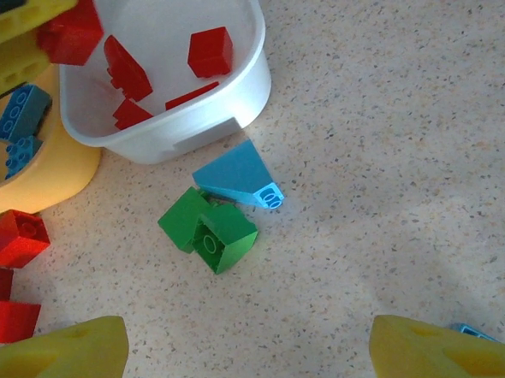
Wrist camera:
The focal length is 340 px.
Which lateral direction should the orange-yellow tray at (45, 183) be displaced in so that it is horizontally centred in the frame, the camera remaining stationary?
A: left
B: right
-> B
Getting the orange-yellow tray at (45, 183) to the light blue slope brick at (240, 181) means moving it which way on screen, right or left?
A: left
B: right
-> B
